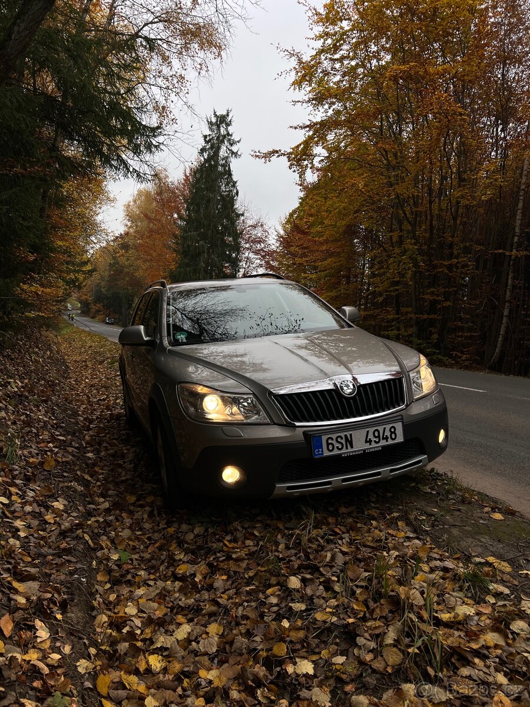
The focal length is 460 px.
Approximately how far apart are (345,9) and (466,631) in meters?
17.3

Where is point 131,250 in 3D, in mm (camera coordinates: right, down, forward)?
(-13866, -10744, 47781)

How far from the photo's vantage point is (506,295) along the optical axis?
1432 cm

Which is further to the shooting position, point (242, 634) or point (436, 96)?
point (436, 96)

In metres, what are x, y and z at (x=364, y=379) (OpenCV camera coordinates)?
(0.67, 0.18, 3.09)

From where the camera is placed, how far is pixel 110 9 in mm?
13945

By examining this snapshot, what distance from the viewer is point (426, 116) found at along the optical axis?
1445 cm

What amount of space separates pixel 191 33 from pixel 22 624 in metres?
12.6

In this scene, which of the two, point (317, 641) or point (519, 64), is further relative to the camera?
point (519, 64)

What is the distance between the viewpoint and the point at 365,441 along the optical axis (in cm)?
300

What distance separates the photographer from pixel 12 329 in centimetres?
944

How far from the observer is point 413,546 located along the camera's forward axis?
289 cm

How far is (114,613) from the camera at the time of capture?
8.48 ft

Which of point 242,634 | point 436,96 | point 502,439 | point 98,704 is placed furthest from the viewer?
point 436,96

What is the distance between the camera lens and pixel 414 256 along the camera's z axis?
16.3 meters

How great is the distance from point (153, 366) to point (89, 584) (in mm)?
1708

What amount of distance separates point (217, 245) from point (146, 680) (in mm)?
32987

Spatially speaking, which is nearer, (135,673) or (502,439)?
(135,673)

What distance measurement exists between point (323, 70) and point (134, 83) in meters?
8.47

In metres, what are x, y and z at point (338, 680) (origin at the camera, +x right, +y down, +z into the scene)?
(0.32, 1.43, 2.01)

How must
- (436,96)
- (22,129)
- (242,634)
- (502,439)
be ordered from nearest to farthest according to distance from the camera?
(242,634)
(502,439)
(22,129)
(436,96)

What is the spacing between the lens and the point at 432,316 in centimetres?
1559

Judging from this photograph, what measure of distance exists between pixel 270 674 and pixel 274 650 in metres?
0.11
